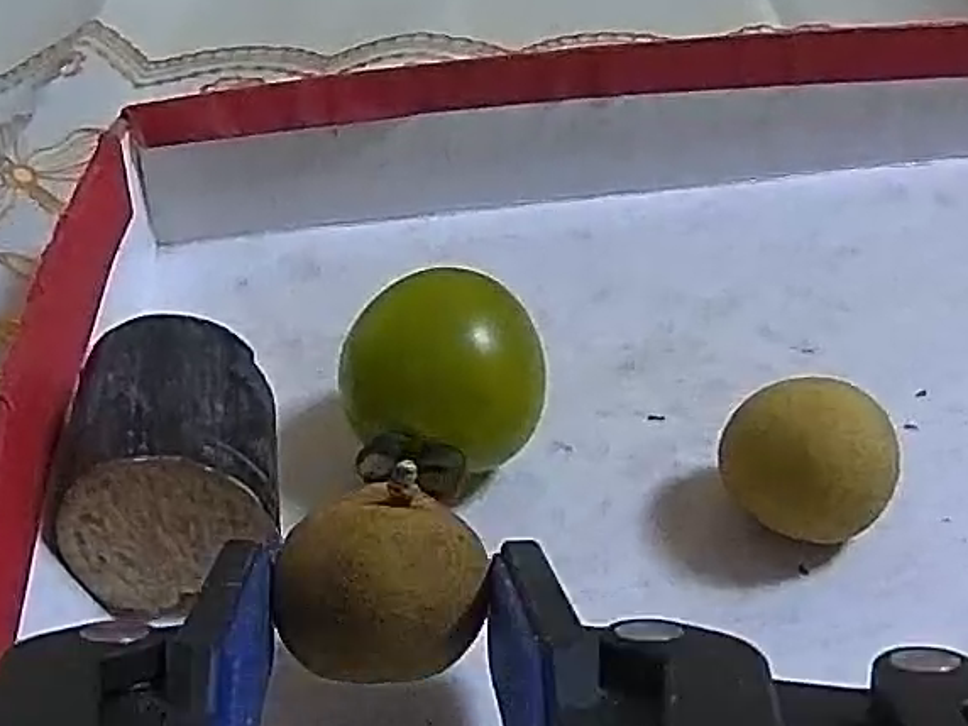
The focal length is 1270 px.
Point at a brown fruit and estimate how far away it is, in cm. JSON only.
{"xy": [386, 566], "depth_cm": 14.3}
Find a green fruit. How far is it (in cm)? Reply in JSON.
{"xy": [442, 352], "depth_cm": 19.8}
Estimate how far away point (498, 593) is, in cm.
13.7
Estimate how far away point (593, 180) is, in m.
0.276
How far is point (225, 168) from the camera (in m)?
0.268
